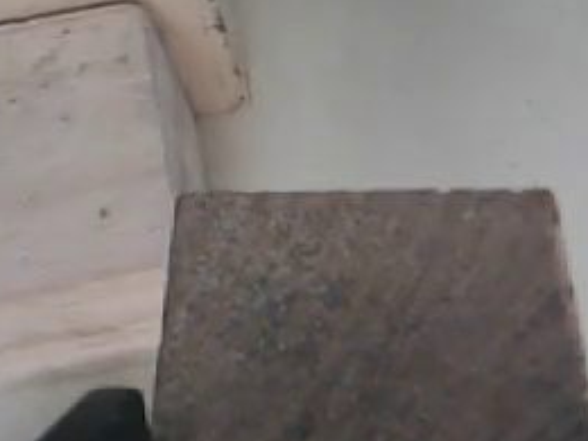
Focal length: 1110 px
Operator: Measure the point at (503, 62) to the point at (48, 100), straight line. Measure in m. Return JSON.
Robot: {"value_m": 0.121}
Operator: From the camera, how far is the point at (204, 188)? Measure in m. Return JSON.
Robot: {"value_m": 0.280}
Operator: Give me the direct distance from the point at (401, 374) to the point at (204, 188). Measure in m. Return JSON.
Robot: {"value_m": 0.170}
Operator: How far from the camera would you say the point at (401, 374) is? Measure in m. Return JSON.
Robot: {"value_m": 0.115}
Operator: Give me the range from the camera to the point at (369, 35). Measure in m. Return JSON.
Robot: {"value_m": 0.294}
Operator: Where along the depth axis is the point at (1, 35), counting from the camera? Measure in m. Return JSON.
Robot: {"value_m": 0.232}
